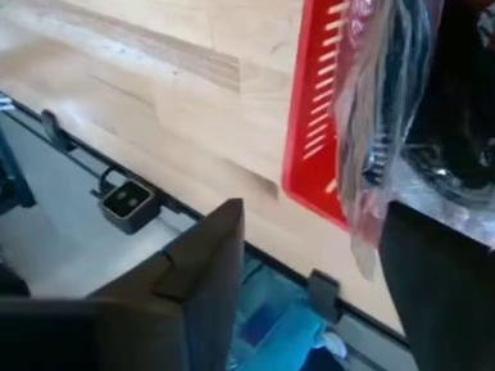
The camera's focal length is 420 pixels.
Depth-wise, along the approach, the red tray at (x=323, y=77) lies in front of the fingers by 8.1 cm.
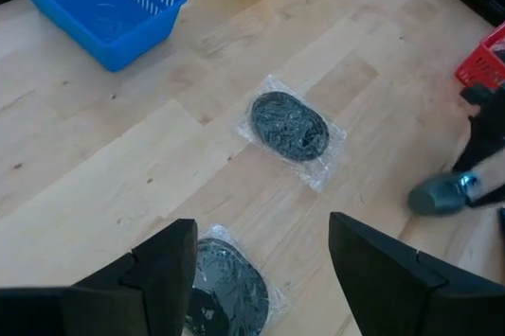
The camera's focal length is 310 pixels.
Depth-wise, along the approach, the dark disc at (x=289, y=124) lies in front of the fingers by 25.5 cm.
